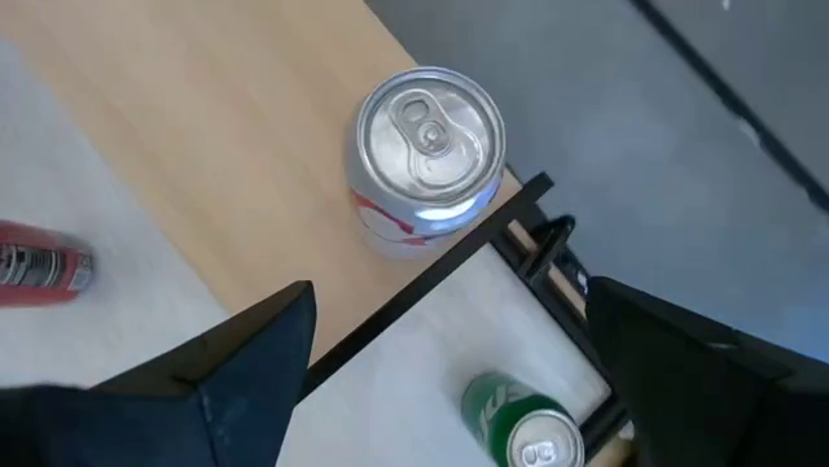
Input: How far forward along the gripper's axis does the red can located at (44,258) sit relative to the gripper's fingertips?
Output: 18.9 centimetres.
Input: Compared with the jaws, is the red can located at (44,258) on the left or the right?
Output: Left.
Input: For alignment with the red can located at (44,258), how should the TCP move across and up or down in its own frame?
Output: Left: 28.7 centimetres; down: 7.4 centimetres.
